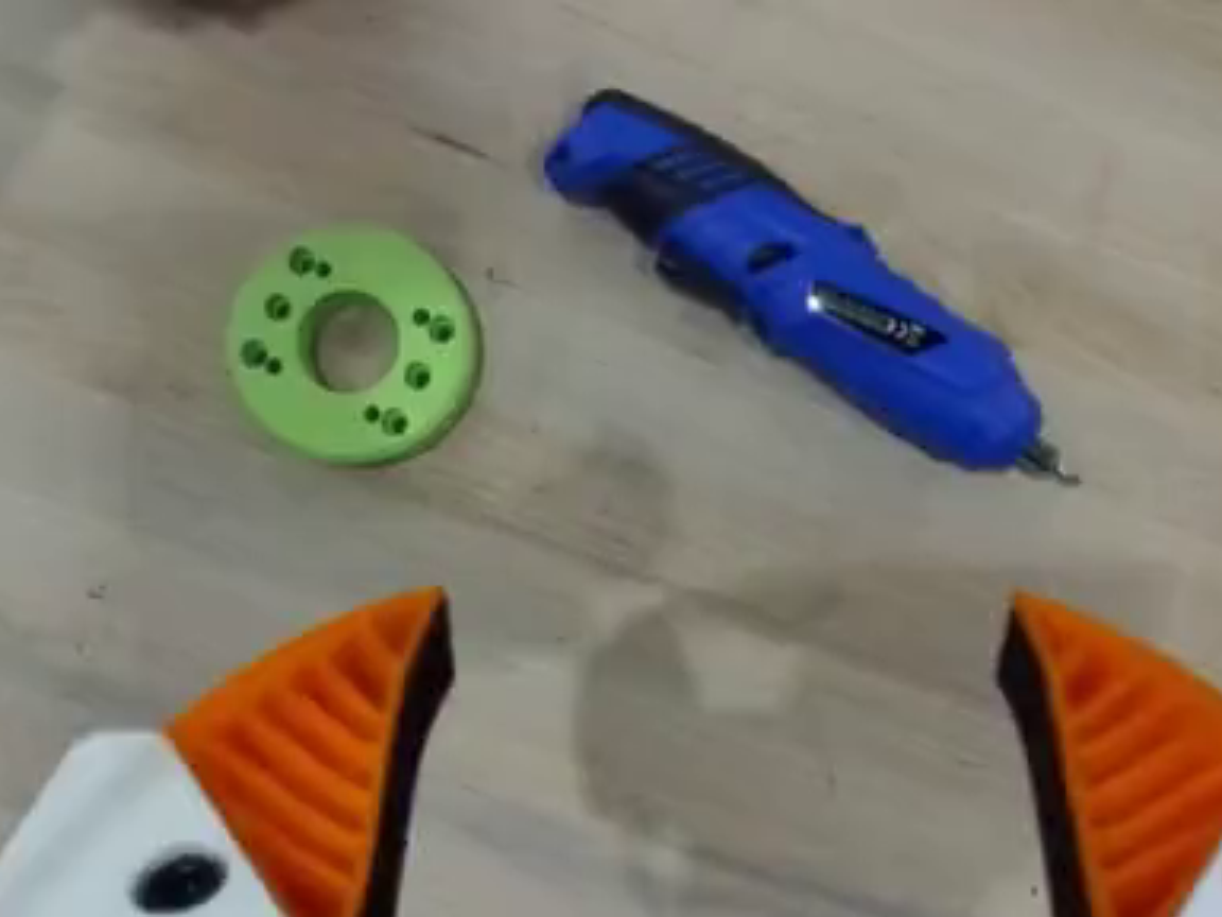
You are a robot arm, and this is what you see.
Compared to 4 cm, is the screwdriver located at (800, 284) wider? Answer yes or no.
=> yes
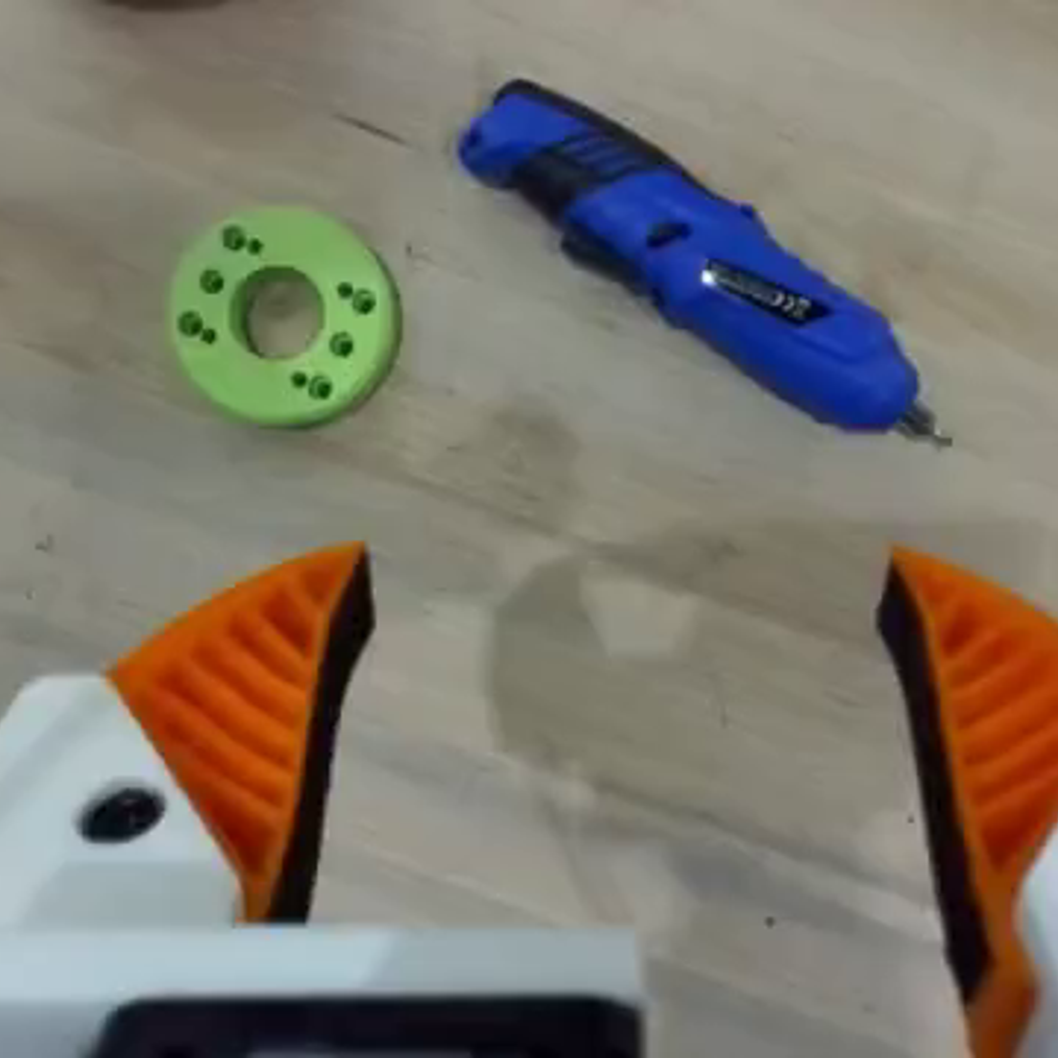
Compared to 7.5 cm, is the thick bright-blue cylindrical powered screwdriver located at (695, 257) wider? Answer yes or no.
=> no
